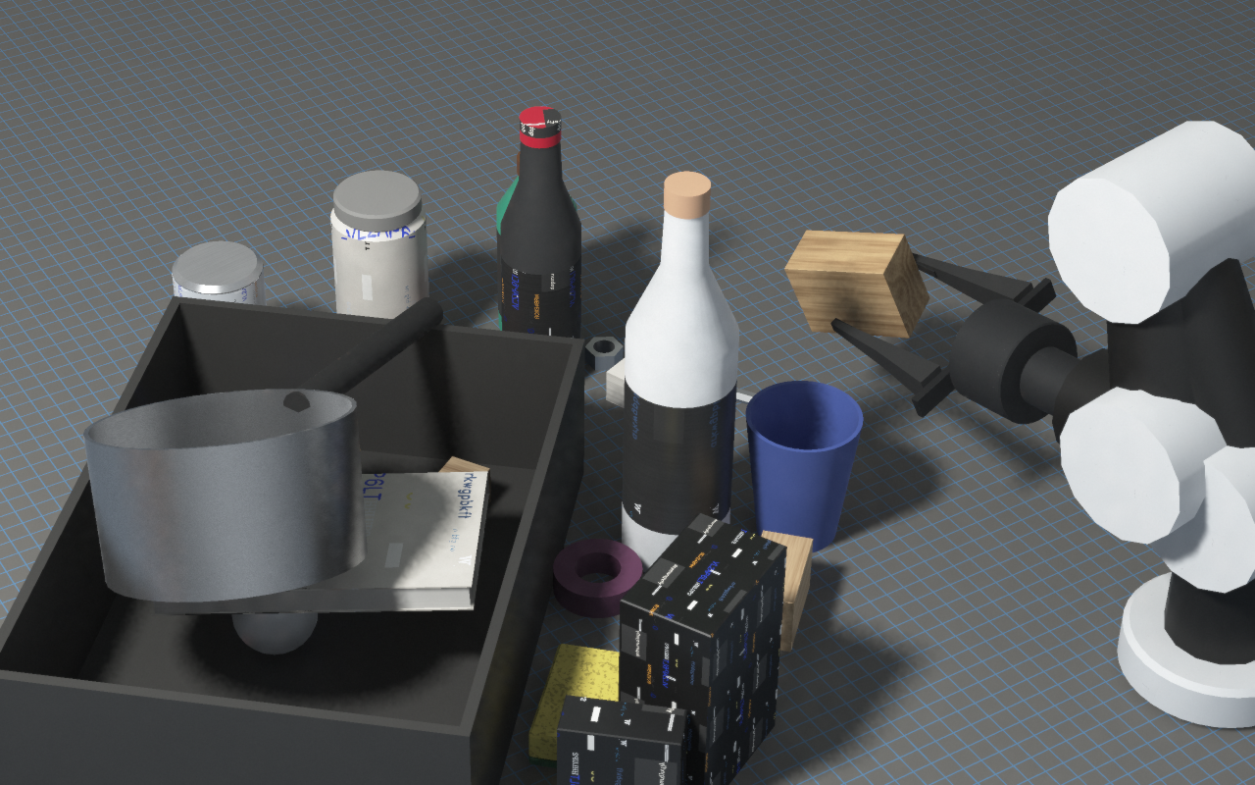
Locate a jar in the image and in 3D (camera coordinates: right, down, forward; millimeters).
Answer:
(378, 244), at (-182, -108, 1891)

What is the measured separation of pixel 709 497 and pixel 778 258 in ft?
1.326

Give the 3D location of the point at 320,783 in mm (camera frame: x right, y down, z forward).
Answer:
(-184, 234, 1548)

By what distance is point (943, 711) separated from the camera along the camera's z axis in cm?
169.9

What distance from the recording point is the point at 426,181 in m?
2.204

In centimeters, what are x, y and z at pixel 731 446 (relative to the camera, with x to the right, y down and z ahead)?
(7.1, 3.7, 176.2)

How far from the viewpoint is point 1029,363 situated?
5.624ft

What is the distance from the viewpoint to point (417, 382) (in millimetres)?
1857

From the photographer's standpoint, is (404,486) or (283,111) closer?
(404,486)

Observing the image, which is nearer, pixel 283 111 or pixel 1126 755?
pixel 1126 755

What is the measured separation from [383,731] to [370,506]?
26.1cm

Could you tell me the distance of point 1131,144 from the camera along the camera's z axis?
7.444 ft

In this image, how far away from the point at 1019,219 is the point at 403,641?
0.717 metres

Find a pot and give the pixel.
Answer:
(240,490)

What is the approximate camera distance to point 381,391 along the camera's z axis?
1867 mm

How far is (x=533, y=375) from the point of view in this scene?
72.33 inches

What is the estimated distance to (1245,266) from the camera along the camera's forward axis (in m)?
2.120

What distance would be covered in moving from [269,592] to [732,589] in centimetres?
28.0

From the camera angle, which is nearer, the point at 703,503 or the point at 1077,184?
the point at 1077,184
